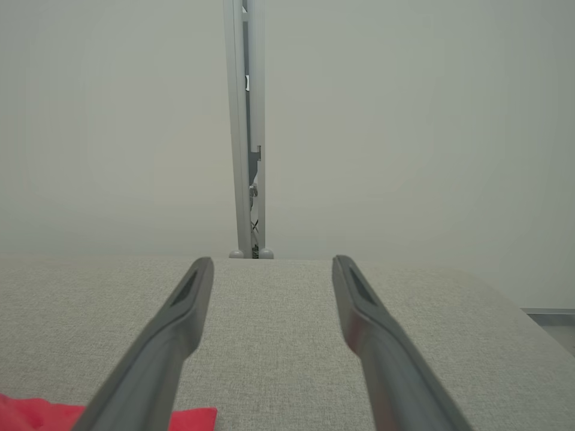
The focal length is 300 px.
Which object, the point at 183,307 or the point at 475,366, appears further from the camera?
the point at 475,366

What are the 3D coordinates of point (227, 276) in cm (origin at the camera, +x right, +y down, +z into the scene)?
(-8.2, 8.3, 39.4)

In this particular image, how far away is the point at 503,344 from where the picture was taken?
0.303 meters

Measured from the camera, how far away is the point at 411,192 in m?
0.708

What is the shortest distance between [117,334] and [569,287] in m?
1.043

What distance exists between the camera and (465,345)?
0.294 m

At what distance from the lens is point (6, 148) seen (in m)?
0.652

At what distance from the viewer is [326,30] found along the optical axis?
60.7 centimetres

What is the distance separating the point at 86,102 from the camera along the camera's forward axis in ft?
2.065

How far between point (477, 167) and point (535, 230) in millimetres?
231

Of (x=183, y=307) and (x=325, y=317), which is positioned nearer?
(x=183, y=307)

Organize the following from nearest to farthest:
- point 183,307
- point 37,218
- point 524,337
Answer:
point 183,307
point 524,337
point 37,218

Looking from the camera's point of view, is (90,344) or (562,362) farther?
(562,362)

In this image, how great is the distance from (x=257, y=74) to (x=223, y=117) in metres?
0.112

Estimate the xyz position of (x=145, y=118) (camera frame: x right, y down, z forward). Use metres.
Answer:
(-0.312, -0.213, 0.645)

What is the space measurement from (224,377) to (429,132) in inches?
25.20

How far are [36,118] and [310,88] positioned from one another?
611 millimetres

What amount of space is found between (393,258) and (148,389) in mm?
771

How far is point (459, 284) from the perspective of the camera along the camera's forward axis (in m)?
0.417

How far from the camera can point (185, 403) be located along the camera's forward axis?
20.6 cm

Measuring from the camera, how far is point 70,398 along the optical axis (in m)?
0.204

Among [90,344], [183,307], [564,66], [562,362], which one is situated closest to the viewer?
[183,307]

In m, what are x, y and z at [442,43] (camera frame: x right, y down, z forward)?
(0.300, -0.333, 0.612)
